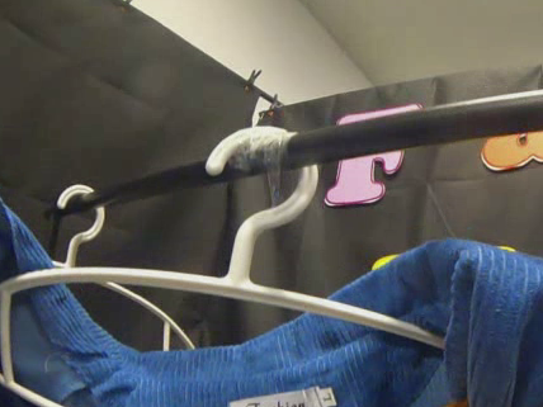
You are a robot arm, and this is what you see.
**distance from camera to the spot at pixel (519,219) in feet?**
2.2 feet

**Which is more close to camera, the spot at pixel (353,74) or the spot at pixel (357,374)?**
the spot at pixel (357,374)

**Between the spot at pixel (491,18) and the spot at pixel (314,317), what's closest to the camera?**
the spot at pixel (314,317)

**The spot at pixel (459,18) vs the spot at pixel (325,118): how much deeper into the scene is the first in feet?**
2.6 feet

